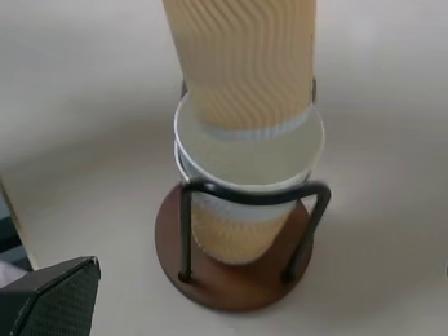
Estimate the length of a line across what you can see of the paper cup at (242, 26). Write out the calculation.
Physical size ≈ 5.1 cm
Opposite edges: (171, 26), (314, 26)
Size in pixels = 314 - 171 = 143 px
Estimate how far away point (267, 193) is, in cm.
23.0
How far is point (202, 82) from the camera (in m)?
0.197
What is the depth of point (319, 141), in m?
0.233
